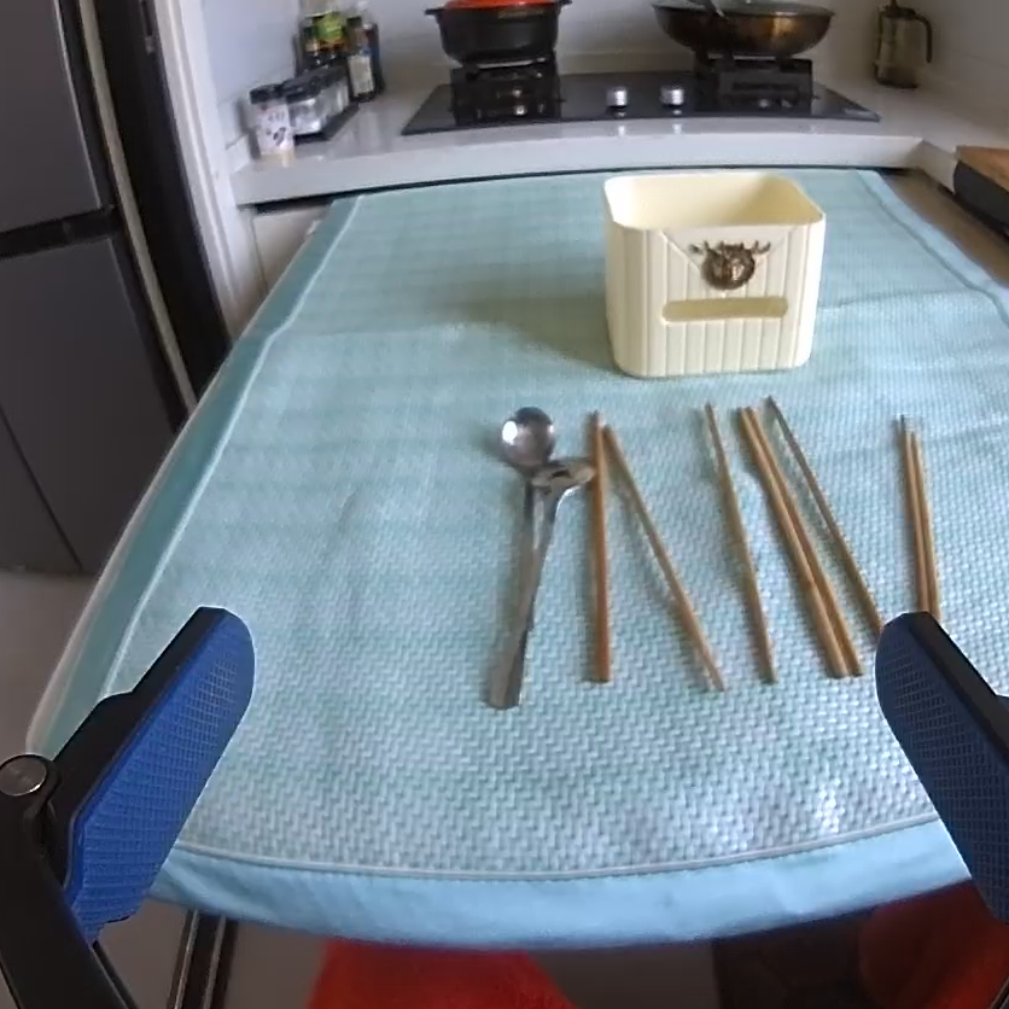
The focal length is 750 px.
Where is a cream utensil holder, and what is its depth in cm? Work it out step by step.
Pixel: (715, 291)
Edge pixels: (606, 277), (819, 269)
Apparent size = sqrt((819 - 606)^2 + (277 - 269)^2) = 213 px
True size ≈ 16.1 cm
Depth = focal length * true size / apparent size = 750 * 16.1 / 213 = 56.7 cm
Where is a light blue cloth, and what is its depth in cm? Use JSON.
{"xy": [350, 451], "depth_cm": 52.5}
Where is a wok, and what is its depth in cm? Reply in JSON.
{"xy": [742, 23], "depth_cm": 104.7}
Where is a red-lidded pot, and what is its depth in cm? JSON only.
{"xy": [501, 17], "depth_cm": 109.4}
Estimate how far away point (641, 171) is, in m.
1.003
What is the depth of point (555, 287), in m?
0.729
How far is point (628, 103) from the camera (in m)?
1.125
